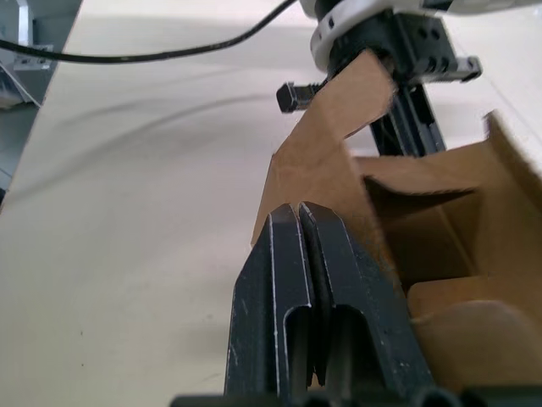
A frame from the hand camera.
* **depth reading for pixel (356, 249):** 0.069 m.
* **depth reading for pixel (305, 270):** 0.065 m.
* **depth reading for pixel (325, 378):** 0.064 m.
